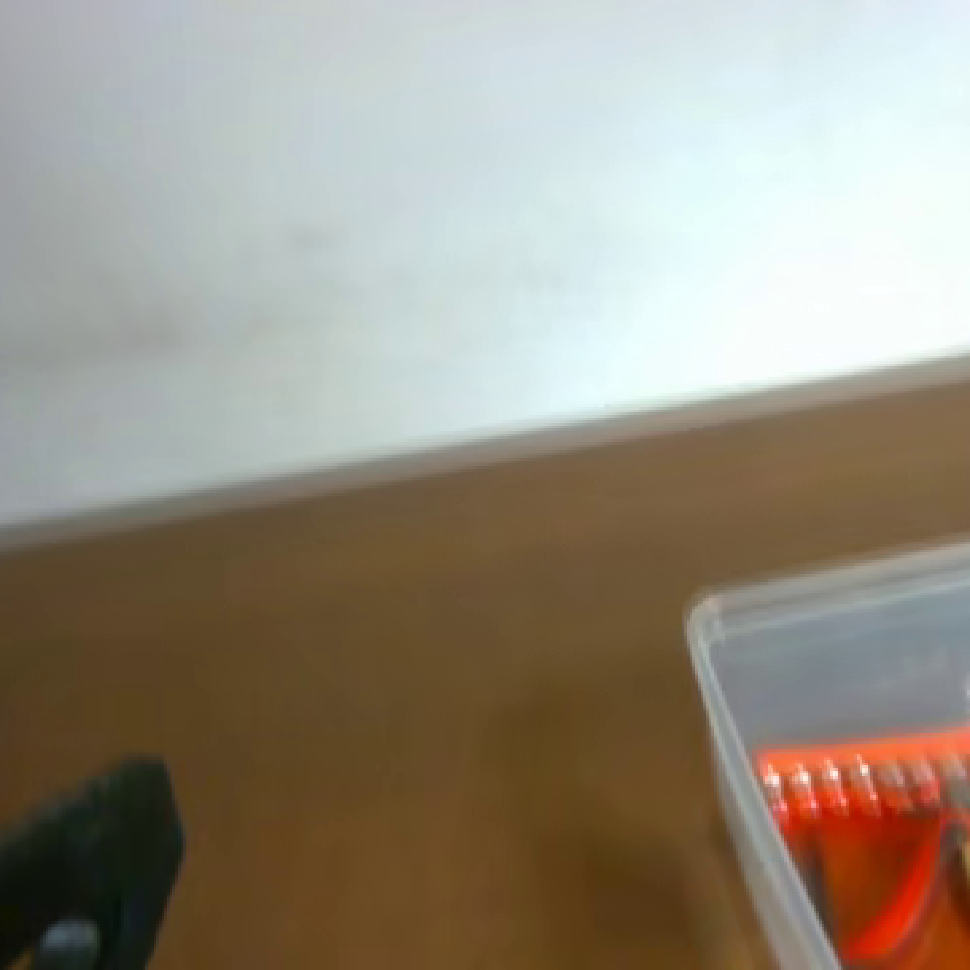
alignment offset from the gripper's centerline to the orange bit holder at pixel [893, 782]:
right 12 cm, down 19 cm
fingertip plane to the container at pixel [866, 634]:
23 cm
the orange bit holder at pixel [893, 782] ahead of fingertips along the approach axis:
19 cm
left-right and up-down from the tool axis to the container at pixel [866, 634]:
right 11 cm, down 15 cm
